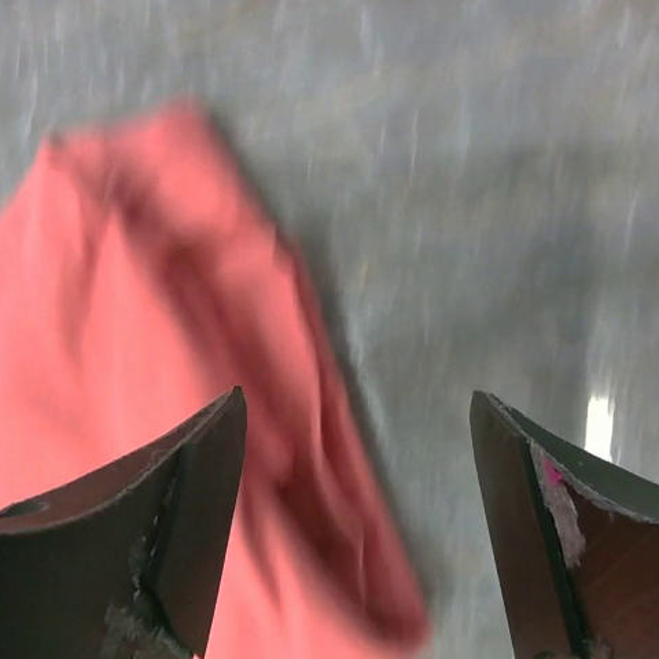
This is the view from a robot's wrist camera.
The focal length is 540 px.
[request] How big is the sideways gap from the hand to the cloth seen at (131, 288), and which way? Report lengths in metres. Round it.
[reply] To line the gripper up with the cloth seen at (131, 288), it needs to move 0.08 metres to the left.
[request] Give me the range from the camera to the cloth seen at (131, 288). Report lengths in metres. Round it.
[reply] Relative to the camera, the cloth seen at (131, 288) sits at a depth of 0.19 metres.
